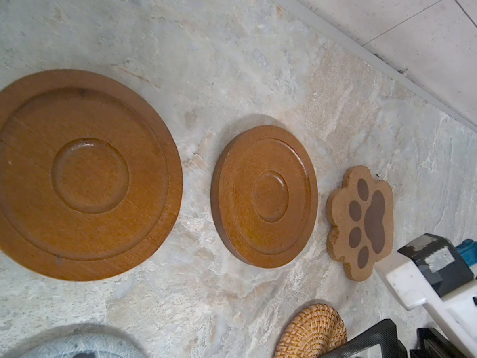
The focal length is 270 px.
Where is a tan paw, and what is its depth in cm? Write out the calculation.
Position in the image: (361, 222)
Edge pixels: (358, 166), (361, 280)
Size in pixels = √((361 − 358)² + (280 − 166)²) = 114 px
True size ≈ 11.9 cm
Distance = focal length × true size / size in pixels = 270 × 11.9 / 114 = 28.2 cm
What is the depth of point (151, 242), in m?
0.17
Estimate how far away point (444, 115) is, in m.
0.43
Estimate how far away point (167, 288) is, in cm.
19.1
